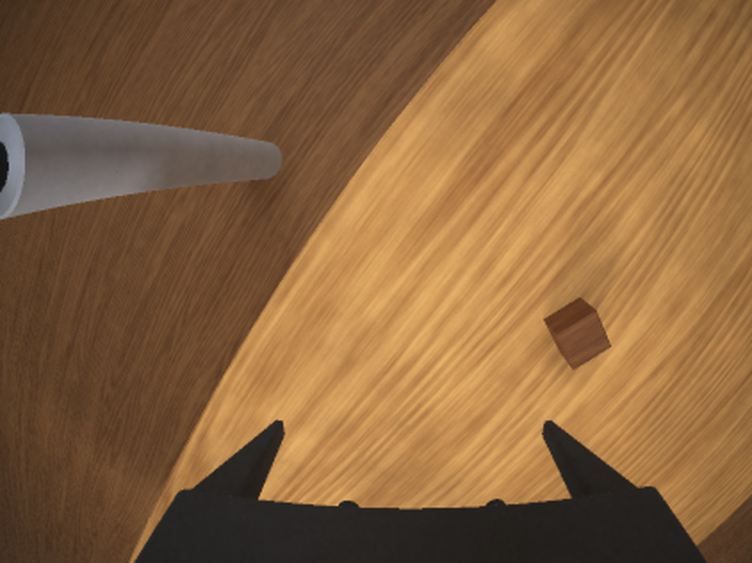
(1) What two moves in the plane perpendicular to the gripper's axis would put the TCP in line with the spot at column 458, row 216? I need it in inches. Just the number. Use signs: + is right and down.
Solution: [1.1, -2.8]
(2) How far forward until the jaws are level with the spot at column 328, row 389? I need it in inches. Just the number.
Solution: 4.6
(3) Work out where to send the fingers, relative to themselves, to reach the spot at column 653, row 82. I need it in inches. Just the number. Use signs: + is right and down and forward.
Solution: [6.3, -6.7, 4.3]
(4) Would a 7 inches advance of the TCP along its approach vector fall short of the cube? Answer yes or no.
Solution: no
